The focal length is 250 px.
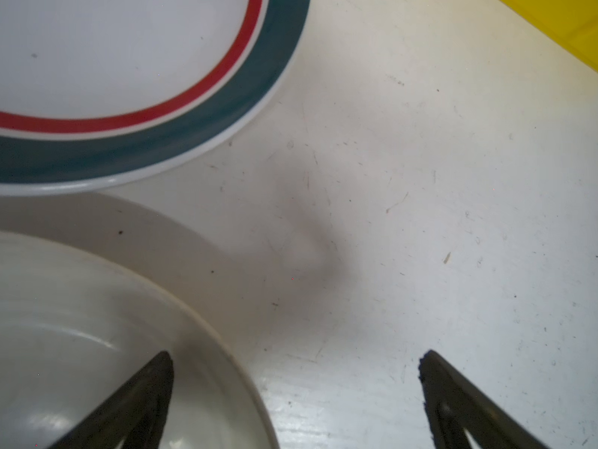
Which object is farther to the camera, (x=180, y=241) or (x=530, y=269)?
(x=530, y=269)

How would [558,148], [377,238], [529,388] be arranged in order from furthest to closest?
[558,148] > [529,388] > [377,238]

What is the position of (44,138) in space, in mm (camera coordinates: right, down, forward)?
(-84, -27, 82)

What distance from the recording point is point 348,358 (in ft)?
0.429

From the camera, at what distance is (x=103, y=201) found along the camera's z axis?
0.317ft

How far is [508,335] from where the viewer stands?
0.574 feet

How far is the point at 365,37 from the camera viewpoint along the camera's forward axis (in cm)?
14.4

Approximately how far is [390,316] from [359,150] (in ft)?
0.284

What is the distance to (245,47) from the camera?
0.107 m

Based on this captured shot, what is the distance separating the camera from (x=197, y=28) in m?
0.107

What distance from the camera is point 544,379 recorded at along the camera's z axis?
186 mm

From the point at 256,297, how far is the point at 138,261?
50 millimetres

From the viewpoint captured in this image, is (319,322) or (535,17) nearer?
(319,322)

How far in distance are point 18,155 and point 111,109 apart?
3.1 cm

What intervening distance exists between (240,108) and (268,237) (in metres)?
0.052

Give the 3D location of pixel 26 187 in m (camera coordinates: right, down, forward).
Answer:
(-0.079, -0.010, 0.072)

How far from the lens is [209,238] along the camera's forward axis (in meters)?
0.109

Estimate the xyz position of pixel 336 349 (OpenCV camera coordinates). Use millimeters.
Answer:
(19, 58, 128)

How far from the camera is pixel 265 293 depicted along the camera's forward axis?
0.382ft

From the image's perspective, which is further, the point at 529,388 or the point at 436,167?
the point at 529,388

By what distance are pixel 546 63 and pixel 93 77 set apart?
1.030ft

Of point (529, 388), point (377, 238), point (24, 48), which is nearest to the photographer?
point (24, 48)

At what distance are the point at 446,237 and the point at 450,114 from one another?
0.075m
